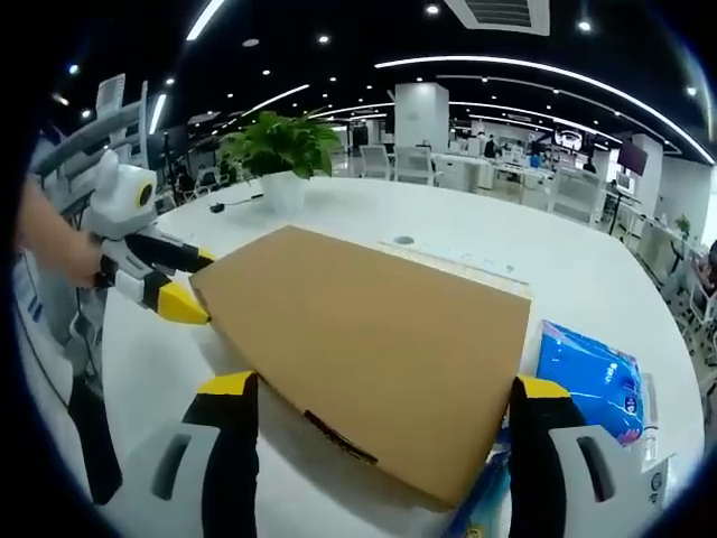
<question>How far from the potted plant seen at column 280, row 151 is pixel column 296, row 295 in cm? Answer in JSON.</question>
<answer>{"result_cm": 56.7}</answer>
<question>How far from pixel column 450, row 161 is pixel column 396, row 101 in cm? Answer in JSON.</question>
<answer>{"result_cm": 323.3}</answer>
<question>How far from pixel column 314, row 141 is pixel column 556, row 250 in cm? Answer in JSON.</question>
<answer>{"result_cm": 71.0}</answer>
